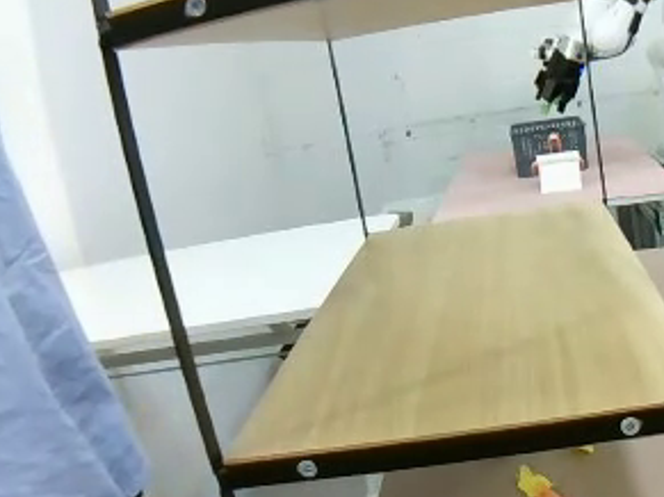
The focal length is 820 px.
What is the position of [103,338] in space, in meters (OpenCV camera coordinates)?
(-0.356, 0.130, 1.241)

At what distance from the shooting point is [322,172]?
3.558 metres

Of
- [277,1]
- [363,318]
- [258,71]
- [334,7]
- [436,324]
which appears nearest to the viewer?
[277,1]

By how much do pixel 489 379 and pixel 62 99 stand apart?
179.7 centimetres

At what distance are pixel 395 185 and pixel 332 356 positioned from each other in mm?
3142

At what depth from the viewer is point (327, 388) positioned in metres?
0.373

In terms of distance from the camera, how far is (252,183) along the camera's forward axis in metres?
3.241

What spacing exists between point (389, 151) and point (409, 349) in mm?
3145

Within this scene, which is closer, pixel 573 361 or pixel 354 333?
pixel 573 361

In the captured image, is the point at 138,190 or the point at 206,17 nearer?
the point at 206,17

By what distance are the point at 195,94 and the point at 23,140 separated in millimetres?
982

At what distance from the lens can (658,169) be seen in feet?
6.545

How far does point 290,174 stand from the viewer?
140.67 inches

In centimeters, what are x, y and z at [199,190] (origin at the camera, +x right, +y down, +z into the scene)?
(-44.0, -19.7, 270.8)

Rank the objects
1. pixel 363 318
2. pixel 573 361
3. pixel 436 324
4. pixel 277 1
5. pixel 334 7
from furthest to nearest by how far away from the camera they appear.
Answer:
pixel 363 318
pixel 436 324
pixel 573 361
pixel 334 7
pixel 277 1

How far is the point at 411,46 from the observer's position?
3.391 m

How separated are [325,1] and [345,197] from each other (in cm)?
328.7

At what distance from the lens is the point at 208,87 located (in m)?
2.917

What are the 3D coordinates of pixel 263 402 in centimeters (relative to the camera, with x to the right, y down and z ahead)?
(-3.3, 7.0, 37.7)

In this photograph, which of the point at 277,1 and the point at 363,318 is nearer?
the point at 277,1

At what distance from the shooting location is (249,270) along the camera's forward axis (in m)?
1.443

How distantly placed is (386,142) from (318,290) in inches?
92.57

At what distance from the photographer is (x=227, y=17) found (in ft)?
0.920
